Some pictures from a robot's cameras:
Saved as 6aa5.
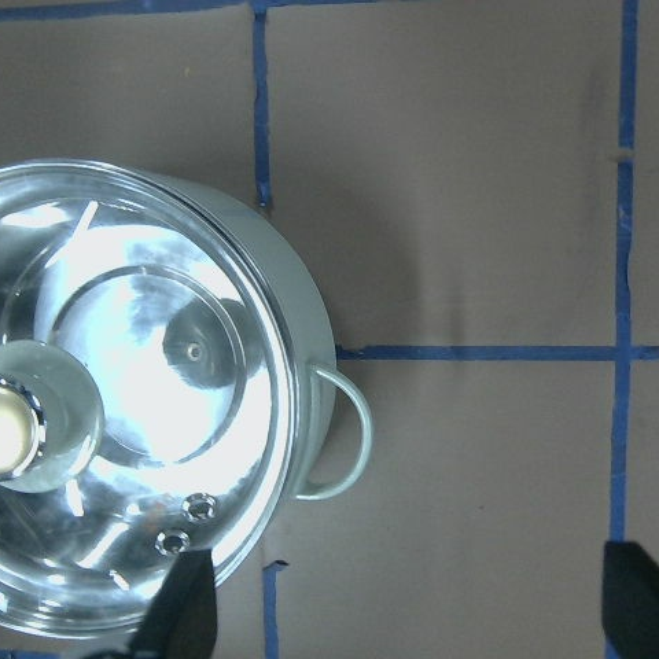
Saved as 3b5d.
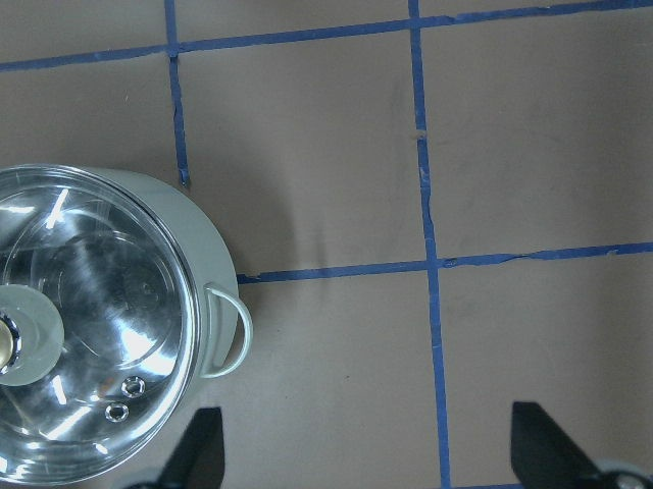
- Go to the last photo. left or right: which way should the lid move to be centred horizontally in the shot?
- right
